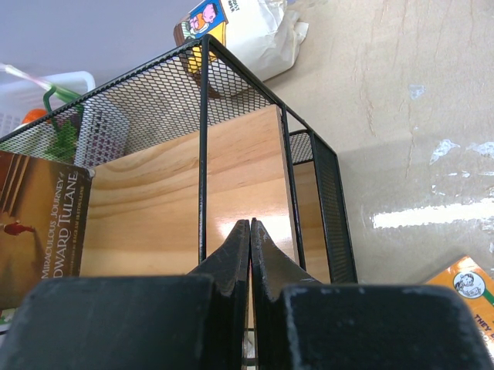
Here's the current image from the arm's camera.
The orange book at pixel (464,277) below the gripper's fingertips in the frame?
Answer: Yes.
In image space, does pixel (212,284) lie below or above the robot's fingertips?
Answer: Below.
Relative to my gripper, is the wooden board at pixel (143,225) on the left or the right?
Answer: Left.
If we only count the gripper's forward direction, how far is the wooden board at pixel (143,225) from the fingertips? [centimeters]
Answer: Around 6.2 cm.
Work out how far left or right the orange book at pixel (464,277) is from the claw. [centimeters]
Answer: 18.8 cm to the right.
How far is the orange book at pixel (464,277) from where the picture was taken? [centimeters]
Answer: Around 26.6 cm.
